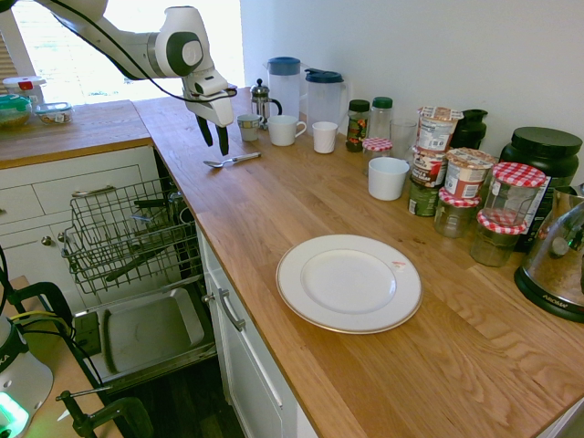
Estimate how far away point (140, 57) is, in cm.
72.8
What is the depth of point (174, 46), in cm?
70.6
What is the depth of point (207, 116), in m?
0.893
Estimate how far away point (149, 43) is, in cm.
71.4
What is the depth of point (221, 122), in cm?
84.6
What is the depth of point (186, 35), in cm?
72.9
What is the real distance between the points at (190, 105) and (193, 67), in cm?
21.4
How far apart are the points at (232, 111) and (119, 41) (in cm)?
26.8
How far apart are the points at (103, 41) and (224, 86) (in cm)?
25.5
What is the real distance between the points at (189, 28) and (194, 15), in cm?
3.7
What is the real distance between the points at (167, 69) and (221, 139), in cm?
22.4
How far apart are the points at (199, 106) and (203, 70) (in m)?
0.108
